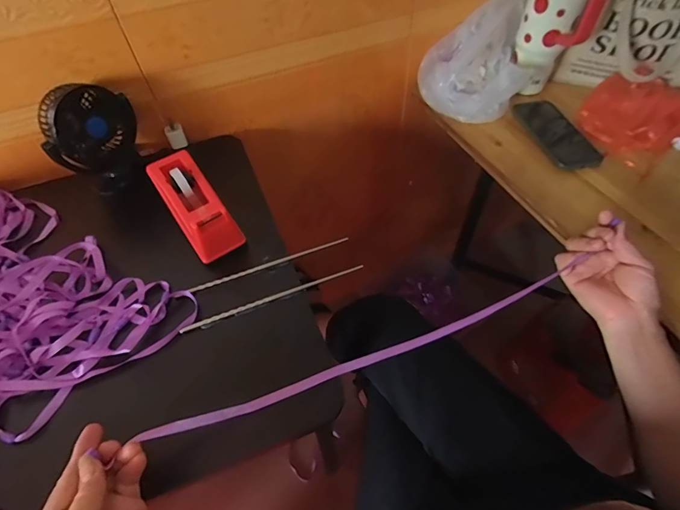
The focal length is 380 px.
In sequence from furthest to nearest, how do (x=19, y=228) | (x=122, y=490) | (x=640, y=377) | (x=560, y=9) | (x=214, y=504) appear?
(x=214, y=504) → (x=560, y=9) → (x=19, y=228) → (x=640, y=377) → (x=122, y=490)

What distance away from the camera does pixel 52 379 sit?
1.309ft

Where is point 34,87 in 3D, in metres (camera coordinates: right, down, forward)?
(-0.410, -0.225, 0.515)

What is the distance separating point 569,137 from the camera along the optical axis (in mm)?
778

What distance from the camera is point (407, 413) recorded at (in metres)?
0.53

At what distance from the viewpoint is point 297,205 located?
89.6 centimetres

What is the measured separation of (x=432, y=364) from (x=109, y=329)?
1.315ft

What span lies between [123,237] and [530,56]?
748mm

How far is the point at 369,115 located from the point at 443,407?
0.57 meters

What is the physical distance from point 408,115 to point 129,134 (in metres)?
0.56

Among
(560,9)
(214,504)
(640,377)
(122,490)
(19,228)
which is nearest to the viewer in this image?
(122,490)

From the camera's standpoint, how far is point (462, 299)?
4.026 feet

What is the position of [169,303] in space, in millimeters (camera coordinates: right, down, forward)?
(-207, 58, 467)

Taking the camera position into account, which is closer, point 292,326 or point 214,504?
point 292,326

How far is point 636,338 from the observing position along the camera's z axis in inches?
16.18

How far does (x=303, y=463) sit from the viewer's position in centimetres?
103.5

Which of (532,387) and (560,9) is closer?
(560,9)

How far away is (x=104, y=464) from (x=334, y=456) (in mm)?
847

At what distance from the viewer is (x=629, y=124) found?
66.6 centimetres

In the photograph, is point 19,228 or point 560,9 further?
point 560,9

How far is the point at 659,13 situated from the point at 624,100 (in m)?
0.12

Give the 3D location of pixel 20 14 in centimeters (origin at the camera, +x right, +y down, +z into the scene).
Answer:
(-38.5, -29.0, 46.3)

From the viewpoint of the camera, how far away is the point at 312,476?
1027mm
